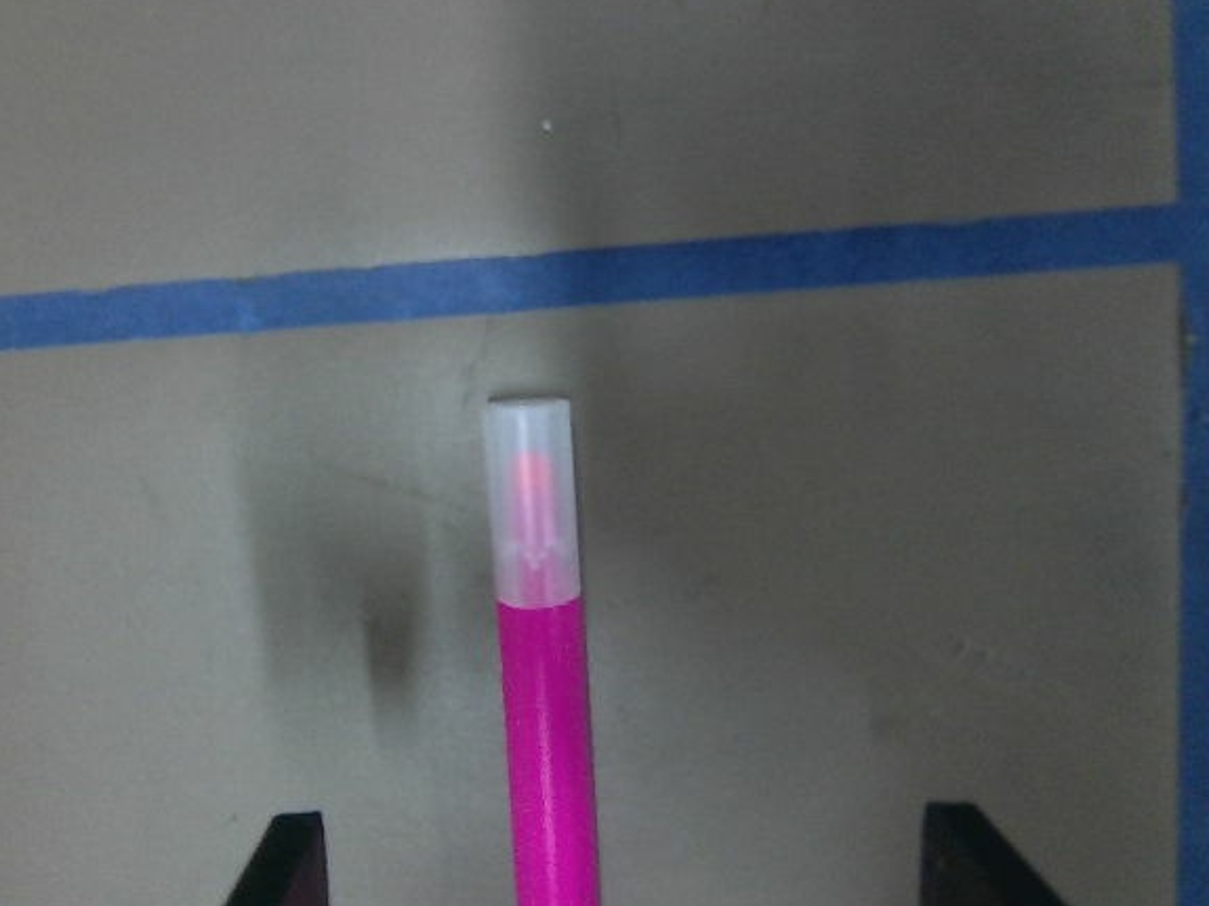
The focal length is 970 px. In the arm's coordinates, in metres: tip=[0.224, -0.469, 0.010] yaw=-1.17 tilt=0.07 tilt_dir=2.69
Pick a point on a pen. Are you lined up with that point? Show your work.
Pen: pixel (556, 795)
Going straight down, the gripper lands at: (614, 771)
Gap right in the image ≈ -0.012 m
Gap up in the image ≈ -0.002 m
Image right, in the arm's axes = (cos(yaw), sin(yaw)) = (cos(-1.17), sin(-1.17)) = (0.390, -0.921)
Image up, in the arm's axes = (-sin(yaw), cos(yaw)) = (0.921, 0.390)
Move = gap right × image right + gap up × image up = -0.012 × (0.390, -0.921) + (-0.002) × (0.921, 0.390) = (-0.007, 0.010) m
Target = tip + move = (0.224, -0.469) + (-0.007, 0.010) = (0.217, -0.459) m
Length of the move = √((-0.007)² + 0.010²) = 0.012 m
Lined up (within 0.02 m)? 0.012 < 0.02, so yes
